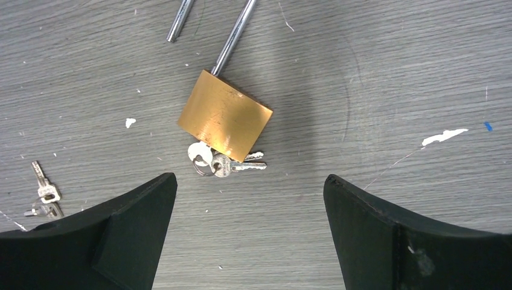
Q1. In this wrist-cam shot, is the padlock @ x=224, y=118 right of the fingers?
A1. No

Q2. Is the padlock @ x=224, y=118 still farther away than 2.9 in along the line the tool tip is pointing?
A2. No

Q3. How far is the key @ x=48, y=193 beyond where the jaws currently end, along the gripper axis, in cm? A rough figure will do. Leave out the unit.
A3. 4

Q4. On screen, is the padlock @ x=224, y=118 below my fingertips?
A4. No

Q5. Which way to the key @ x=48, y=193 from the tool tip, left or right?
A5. left

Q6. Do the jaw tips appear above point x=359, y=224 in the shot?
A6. Yes

